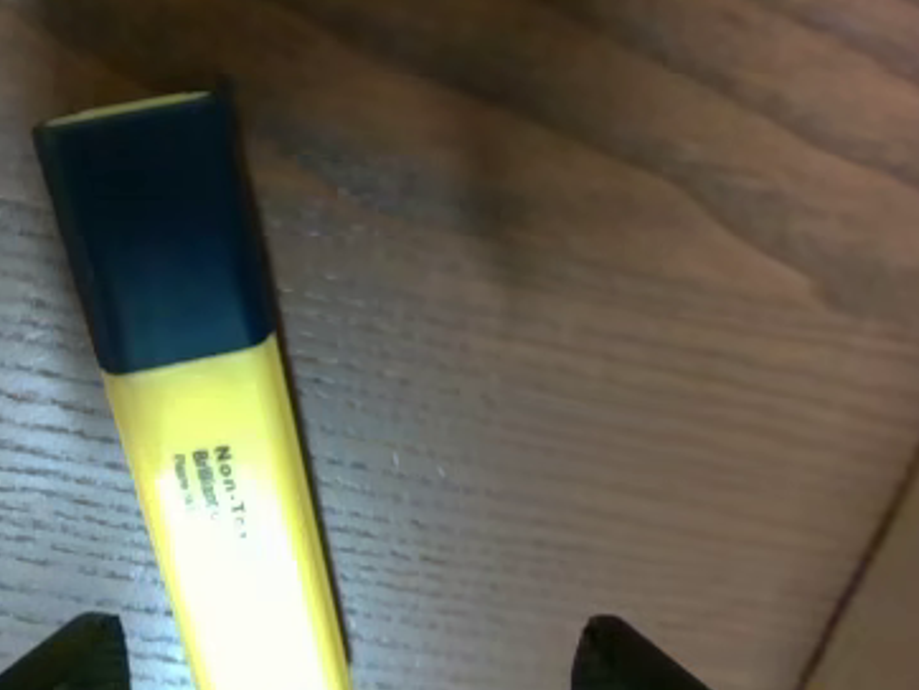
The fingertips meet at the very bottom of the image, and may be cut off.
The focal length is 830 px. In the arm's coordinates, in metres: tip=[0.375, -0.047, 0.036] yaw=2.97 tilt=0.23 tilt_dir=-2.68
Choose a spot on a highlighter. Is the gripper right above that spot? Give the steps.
Highlighter: at (143, 161)
Spot straight below the gripper: (301, 530)
Gap right in the image ≈ -0.019 m
Gap up in the image ≈ 0.055 m
Image right, in the arm's axes = (cos(yaw), sin(yaw)) = (cos(2.97), sin(2.97)) = (-0.985, 0.171)
Image up, in the arm's axes = (-sin(yaw), cos(yaw)) = (-0.171, -0.985)
Move = gap right * image right + gap up * image up = -0.019 * (-0.985, 0.171) + 0.055 * (-0.171, -0.985) = (0.009, -0.057) m
Target = tip + move = (0.375, -0.047) + (0.009, -0.057) = (0.384, -0.104) m
Distance to move = sqrt(0.009^2 + (-0.057)^2) = 0.058 m
Lined up (within 0.02 m)? 0.058 >= 0.02, so no
